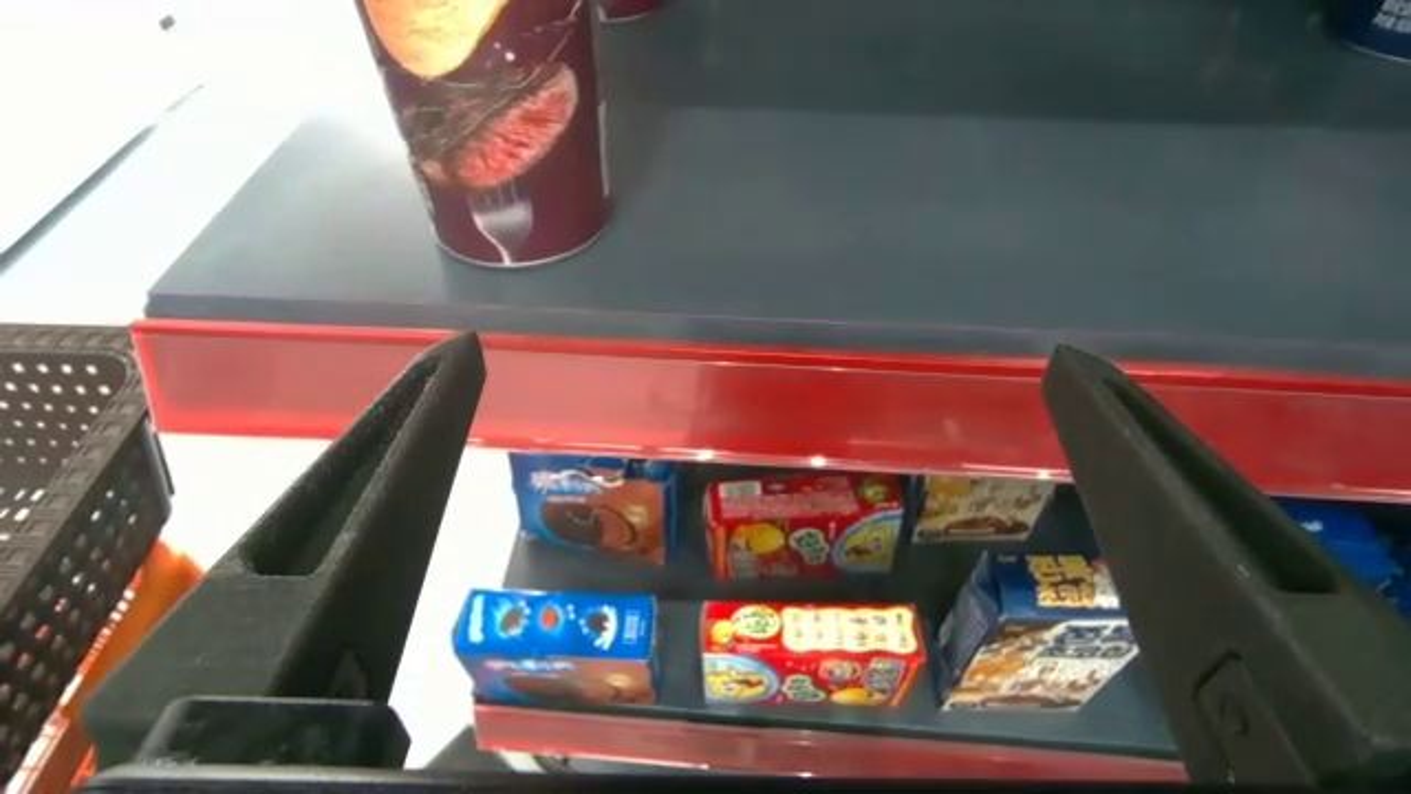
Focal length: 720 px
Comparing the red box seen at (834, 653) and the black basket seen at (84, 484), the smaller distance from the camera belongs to the black basket.
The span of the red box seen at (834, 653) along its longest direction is 131mm.
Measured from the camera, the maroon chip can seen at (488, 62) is 187mm away.
